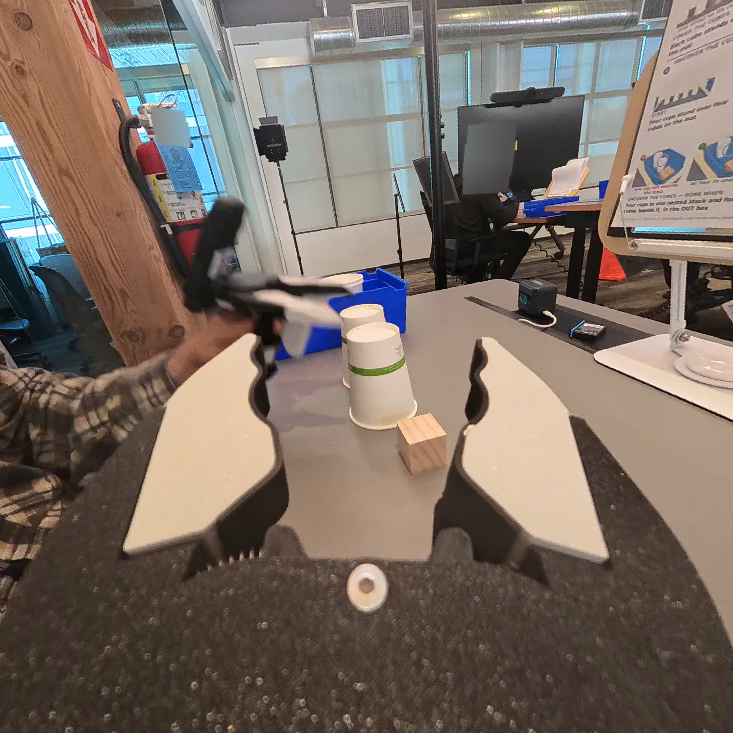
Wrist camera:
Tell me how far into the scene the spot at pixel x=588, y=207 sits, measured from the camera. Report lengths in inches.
72.2 in

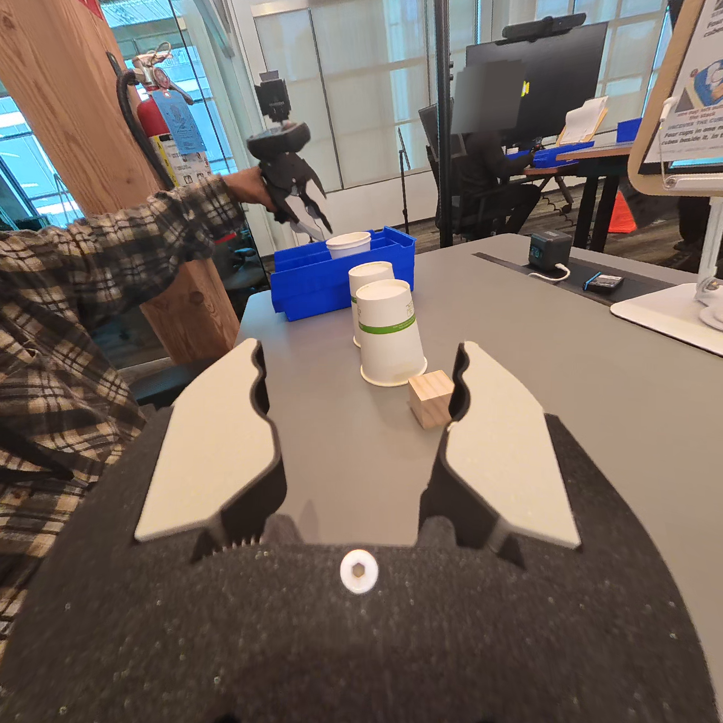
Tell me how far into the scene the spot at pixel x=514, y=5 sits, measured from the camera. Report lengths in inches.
150.7 in

